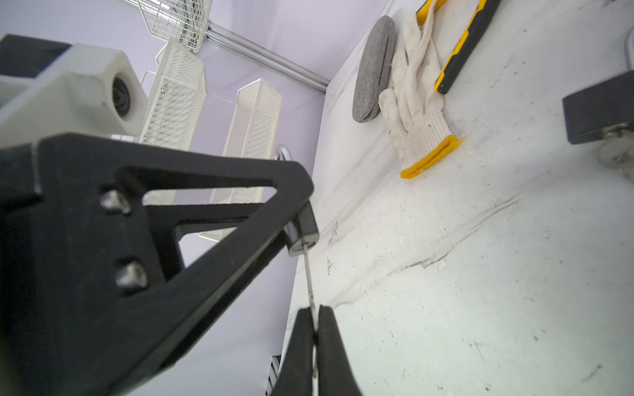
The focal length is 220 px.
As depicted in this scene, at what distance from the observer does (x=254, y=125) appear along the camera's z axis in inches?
17.55

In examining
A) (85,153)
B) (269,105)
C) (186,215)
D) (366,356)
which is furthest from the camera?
(269,105)

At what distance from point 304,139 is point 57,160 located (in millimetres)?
620

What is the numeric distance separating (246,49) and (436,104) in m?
0.565

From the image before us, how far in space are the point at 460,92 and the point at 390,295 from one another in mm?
212

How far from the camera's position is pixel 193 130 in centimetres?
51.0

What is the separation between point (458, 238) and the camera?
0.191 m

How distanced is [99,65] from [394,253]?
0.273m

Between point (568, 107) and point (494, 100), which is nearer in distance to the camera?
point (568, 107)

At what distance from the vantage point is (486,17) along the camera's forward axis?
205mm

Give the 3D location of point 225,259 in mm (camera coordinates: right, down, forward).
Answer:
(-26, 19, 66)

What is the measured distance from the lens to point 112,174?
63 mm

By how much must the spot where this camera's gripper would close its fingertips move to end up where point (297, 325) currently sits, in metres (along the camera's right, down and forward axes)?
(-0.005, -0.005, -0.013)

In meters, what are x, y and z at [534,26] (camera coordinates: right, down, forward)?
(0.174, -0.121, 0.174)

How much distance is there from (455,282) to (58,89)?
10.42 inches

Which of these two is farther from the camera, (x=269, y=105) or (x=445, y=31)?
(x=269, y=105)

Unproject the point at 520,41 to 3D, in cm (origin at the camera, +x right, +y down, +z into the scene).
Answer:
(17.0, -11.5, 18.2)

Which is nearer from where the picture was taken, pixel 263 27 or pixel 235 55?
pixel 263 27

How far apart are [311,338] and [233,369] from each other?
59.9 cm

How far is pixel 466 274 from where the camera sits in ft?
0.586

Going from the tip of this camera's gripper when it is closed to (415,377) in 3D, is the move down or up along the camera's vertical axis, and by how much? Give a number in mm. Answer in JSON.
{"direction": "down", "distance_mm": 104}

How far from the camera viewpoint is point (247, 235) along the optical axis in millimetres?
73

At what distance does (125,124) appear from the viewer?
4.45 inches

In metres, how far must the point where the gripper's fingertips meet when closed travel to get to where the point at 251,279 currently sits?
0.031

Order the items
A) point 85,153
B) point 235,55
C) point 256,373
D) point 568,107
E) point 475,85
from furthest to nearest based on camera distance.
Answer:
point 235,55, point 256,373, point 475,85, point 568,107, point 85,153

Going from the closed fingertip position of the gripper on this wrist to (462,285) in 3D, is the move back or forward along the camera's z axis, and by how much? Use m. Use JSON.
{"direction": "forward", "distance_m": 0.085}

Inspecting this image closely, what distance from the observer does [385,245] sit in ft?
0.895
